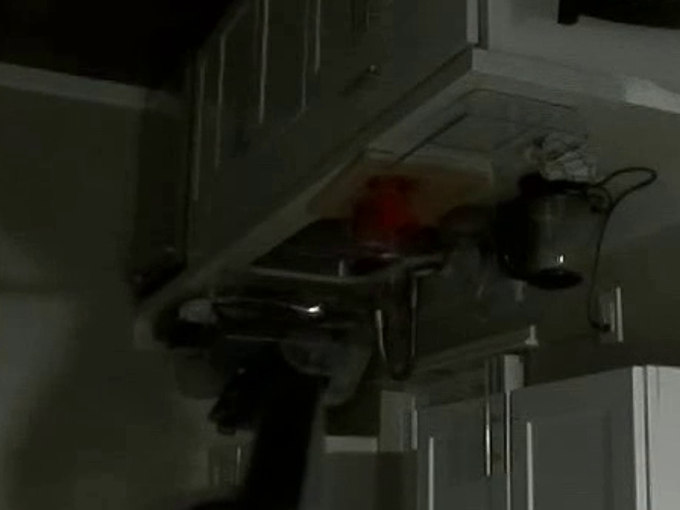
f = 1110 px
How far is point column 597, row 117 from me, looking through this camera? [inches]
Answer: ~82.9 in
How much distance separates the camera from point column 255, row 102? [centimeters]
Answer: ~313.1 cm
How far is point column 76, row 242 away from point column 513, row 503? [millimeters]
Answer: ~2467 mm
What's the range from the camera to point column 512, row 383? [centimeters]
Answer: ~259.6 cm
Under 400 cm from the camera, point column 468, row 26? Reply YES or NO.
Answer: YES
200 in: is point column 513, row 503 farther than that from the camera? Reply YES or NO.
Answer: NO
